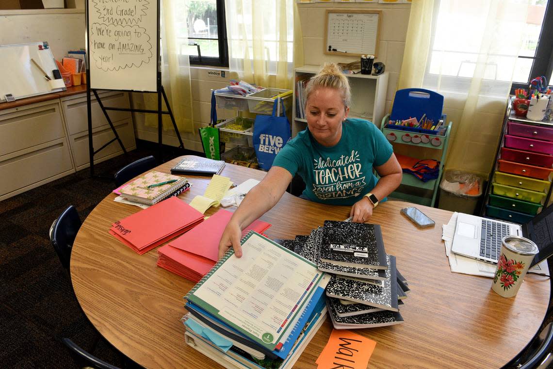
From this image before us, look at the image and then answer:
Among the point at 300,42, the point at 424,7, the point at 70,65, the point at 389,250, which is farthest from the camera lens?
the point at 70,65

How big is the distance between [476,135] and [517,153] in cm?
41

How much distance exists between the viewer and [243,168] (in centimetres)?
201

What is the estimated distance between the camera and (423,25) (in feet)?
8.34

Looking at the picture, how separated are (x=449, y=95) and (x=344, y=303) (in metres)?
2.27

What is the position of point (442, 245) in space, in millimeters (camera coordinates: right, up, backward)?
(627, -231, -1359)

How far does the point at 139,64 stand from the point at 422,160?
99.7 inches

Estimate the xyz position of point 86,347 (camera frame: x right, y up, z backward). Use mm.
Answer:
(-976, -835, -1847)

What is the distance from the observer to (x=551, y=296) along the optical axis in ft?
4.01

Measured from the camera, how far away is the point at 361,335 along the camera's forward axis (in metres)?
0.98

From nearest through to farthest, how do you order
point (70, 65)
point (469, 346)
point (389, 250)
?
point (469, 346)
point (389, 250)
point (70, 65)

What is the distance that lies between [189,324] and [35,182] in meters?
3.33

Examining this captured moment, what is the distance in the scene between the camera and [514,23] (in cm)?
233

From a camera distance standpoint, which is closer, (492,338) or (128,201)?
(492,338)

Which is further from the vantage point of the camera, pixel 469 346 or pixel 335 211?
pixel 335 211

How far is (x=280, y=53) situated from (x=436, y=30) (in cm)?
124

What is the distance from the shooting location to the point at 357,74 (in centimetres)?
268

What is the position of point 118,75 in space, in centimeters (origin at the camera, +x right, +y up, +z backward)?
(-143, 99, -327)

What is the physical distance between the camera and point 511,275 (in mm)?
1083

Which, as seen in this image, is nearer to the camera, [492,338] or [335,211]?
[492,338]

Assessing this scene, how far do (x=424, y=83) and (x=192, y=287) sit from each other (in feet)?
7.91

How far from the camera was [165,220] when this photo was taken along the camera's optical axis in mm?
1496

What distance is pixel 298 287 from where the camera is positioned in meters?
0.96
